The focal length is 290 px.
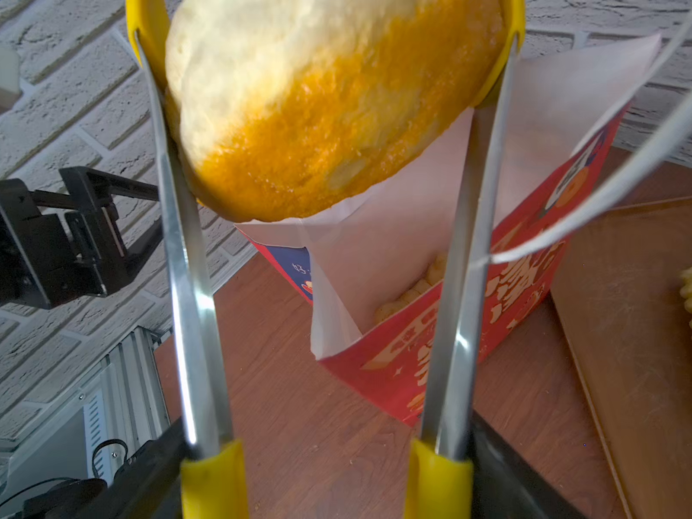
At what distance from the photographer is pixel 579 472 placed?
272 millimetres

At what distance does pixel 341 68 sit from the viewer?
0.067 m

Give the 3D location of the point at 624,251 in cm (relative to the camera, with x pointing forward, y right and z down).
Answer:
(34.4, 31.1, -0.9)

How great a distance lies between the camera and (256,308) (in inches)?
18.47

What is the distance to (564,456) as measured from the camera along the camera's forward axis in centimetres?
28.0

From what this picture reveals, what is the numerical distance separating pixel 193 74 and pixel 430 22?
0.059m

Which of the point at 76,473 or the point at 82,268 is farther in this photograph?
the point at 76,473

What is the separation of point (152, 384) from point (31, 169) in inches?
13.12

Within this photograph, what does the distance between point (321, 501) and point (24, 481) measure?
51.4 centimetres

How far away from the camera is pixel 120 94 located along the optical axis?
0.379 metres

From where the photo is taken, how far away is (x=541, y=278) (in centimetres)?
27.9

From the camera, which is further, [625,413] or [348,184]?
[625,413]

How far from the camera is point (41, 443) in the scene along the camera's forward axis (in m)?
0.475

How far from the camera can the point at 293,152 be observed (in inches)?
2.97

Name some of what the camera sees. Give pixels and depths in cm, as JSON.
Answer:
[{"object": "paper bag", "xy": [396, 355], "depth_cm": 15.3}, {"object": "round golden bread bun", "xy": [324, 108], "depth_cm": 7.1}, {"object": "brown wooden tray", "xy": [625, 314], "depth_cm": 31.5}]

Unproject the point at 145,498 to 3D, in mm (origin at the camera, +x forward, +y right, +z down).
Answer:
(59, -42, 47)

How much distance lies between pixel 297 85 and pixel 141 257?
0.167 metres

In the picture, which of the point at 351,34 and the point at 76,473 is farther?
the point at 76,473
